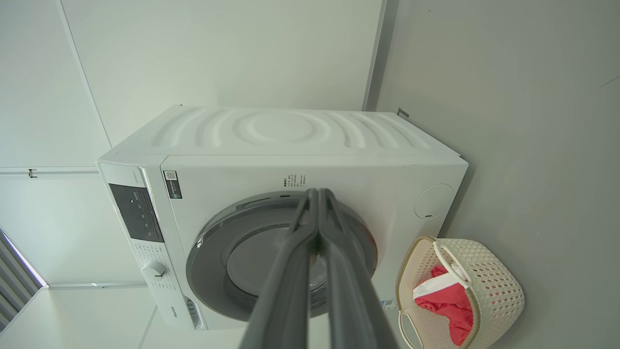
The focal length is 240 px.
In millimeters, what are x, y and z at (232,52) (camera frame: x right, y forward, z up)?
(-219, 699, 357)

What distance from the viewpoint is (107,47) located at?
650mm

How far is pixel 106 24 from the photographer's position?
0.63 m

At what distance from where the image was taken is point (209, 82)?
2.398 feet

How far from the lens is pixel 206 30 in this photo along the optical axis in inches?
26.34

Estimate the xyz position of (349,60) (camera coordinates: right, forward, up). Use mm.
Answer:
(134, 751, 355)

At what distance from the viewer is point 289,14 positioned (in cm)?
67.3

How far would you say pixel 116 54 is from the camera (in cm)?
66.2

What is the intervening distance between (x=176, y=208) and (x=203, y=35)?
55.9 centimetres

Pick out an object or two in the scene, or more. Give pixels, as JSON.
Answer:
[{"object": "machine", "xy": [291, 140]}]

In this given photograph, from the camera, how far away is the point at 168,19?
64.6 centimetres

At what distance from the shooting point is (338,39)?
0.71m
